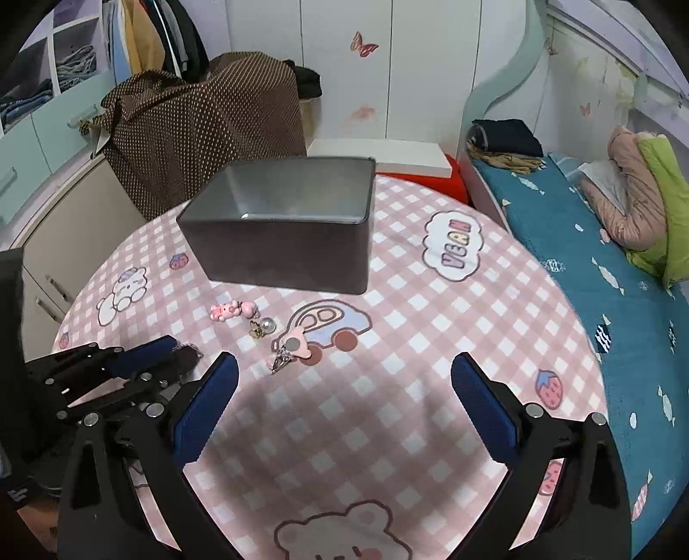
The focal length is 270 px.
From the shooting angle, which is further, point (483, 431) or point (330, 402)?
point (330, 402)

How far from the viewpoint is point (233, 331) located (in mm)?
183

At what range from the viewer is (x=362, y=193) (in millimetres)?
233

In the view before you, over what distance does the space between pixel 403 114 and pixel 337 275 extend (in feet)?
4.00

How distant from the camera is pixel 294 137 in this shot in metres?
0.84

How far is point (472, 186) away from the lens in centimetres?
100.2

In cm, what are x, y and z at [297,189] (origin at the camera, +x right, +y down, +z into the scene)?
(-4.3, -8.6, 23.8)

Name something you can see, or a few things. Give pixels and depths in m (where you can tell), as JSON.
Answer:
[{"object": "round table", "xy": [431, 345], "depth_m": 0.170}, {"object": "white board", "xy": [388, 153], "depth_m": 1.052}, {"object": "folded quilt", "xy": [646, 194]}, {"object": "blue sheet", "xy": [603, 280]}]

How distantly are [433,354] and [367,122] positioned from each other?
126.0 centimetres

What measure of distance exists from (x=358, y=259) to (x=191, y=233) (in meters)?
0.12

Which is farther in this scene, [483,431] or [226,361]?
[226,361]

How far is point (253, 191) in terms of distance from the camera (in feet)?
0.80

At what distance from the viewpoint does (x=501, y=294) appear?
0.19 metres

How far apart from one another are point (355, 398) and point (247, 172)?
0.21m

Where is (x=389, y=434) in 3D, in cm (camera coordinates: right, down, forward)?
(2.6, 8.9, 13.4)

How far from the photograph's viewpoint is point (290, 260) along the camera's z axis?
0.18 m

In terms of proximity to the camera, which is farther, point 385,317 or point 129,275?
point 129,275

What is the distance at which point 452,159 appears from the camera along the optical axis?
1167 mm
